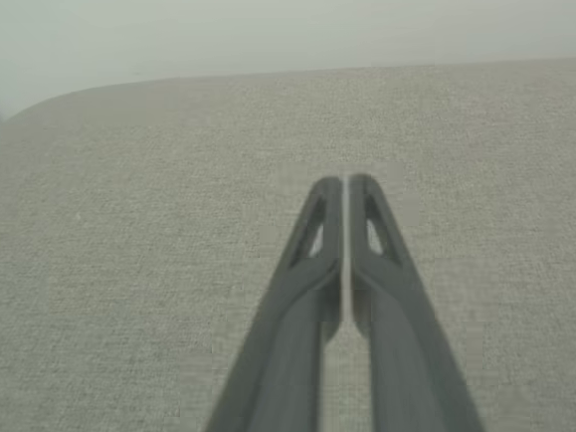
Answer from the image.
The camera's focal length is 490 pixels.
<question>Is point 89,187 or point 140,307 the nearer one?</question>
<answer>point 140,307</answer>
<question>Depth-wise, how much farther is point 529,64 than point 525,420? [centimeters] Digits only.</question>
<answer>24.9</answer>
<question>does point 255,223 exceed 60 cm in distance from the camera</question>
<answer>Nope.</answer>
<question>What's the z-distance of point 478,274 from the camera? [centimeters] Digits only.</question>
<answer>24.6</answer>
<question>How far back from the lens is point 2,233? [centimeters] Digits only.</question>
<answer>35.0</answer>
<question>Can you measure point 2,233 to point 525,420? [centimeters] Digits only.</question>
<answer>32.9</answer>
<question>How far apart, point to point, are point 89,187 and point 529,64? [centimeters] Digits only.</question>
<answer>40.9</answer>
